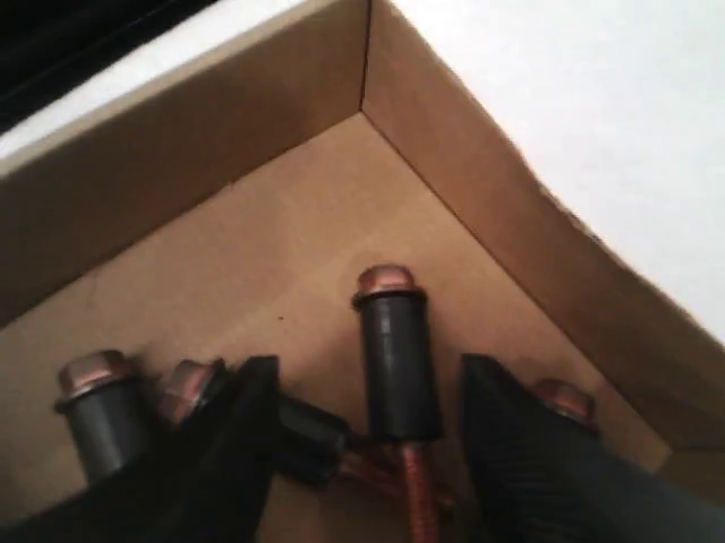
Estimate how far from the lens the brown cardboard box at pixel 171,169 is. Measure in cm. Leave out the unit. 14.5
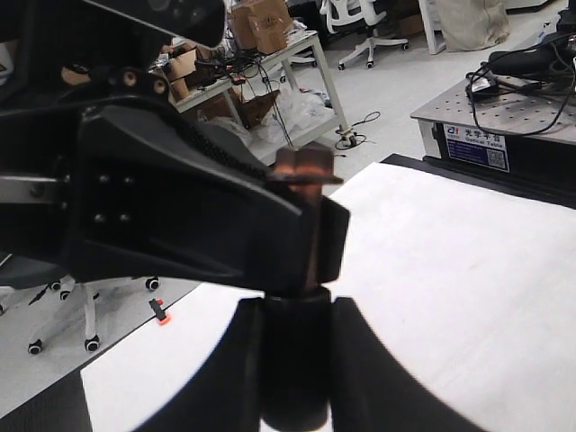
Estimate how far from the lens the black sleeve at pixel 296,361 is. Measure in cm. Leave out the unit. 10.2
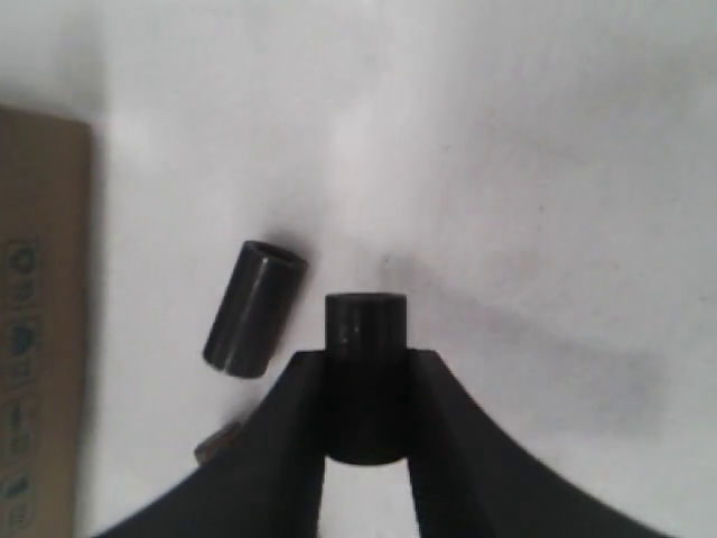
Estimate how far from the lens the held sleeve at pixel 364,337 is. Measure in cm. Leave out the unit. 10.8
